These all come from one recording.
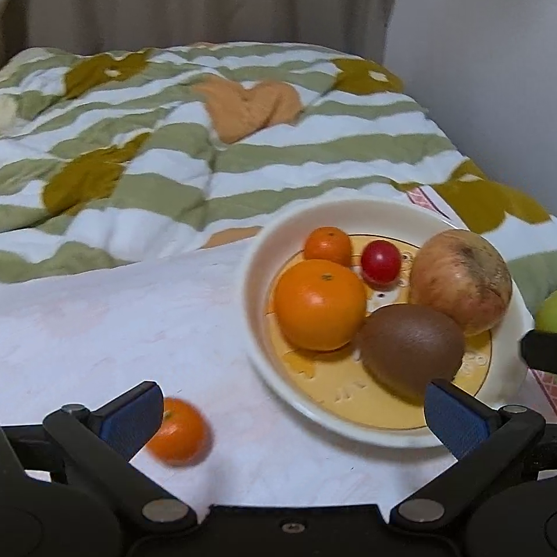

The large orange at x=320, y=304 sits 0.250 m from the camera.
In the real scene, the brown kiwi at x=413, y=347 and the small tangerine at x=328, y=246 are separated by 0.097 m, point to point.
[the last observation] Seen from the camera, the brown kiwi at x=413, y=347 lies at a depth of 0.237 m.
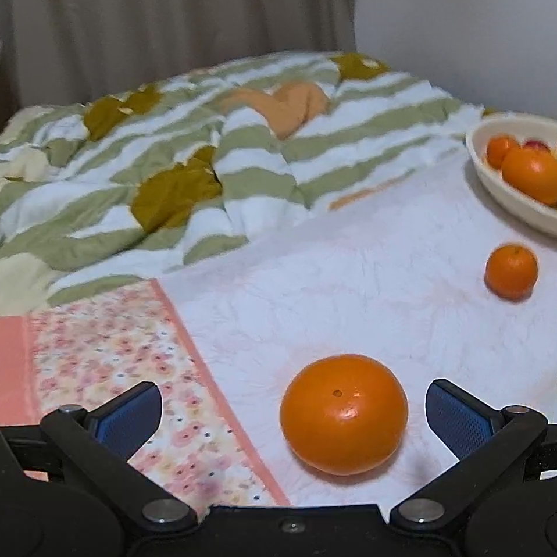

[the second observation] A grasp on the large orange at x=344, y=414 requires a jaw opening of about 0.059 m.
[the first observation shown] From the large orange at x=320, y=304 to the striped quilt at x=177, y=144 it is 0.515 m.
